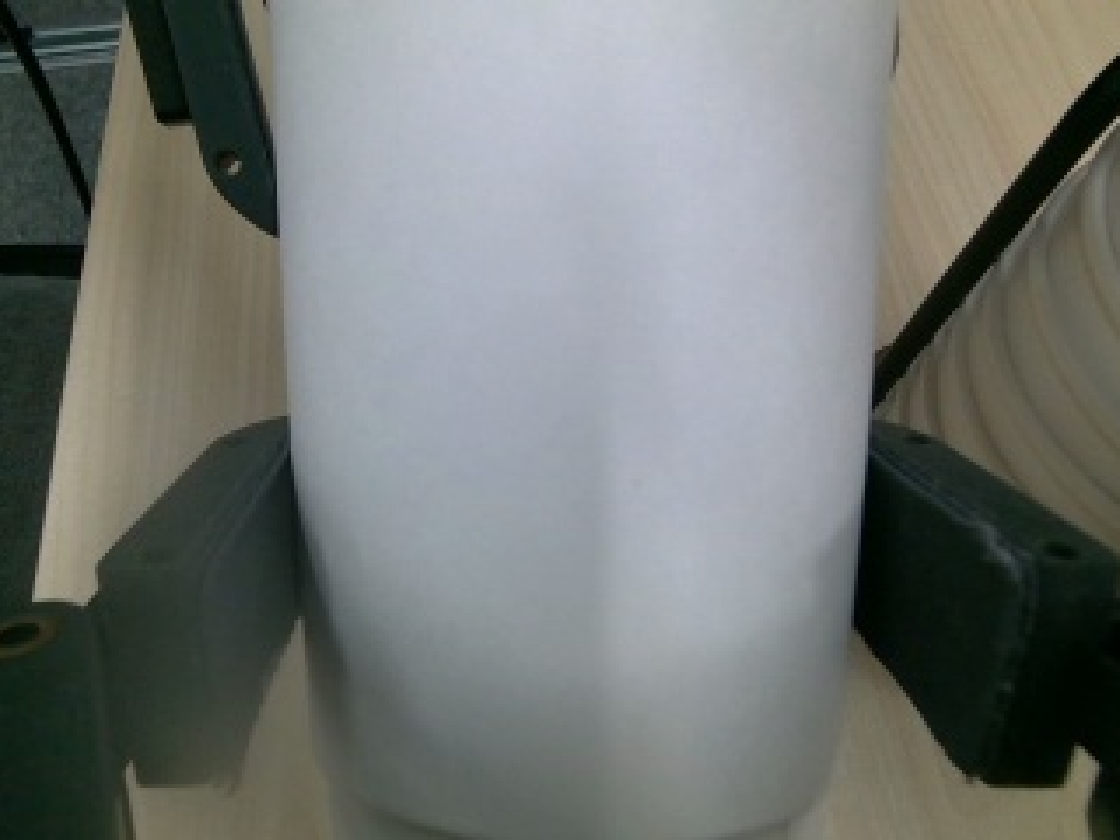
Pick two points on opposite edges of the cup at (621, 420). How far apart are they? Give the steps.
Actual size ≈ 6.0 cm
Edges: (292, 420), (869, 420)
Size in pixels = 869 - 292 = 577 px
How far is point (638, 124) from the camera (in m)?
0.06
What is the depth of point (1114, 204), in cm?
11.9
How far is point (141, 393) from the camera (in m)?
0.23
